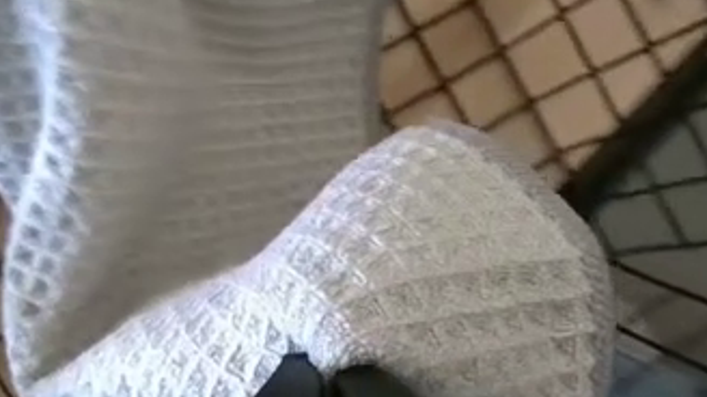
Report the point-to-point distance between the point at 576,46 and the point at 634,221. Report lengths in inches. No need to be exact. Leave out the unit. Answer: 3
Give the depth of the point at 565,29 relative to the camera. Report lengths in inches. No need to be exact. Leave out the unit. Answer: 13
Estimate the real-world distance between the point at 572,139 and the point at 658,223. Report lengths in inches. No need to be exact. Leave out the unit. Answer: 2
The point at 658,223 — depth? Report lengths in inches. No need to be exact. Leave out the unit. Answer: 13
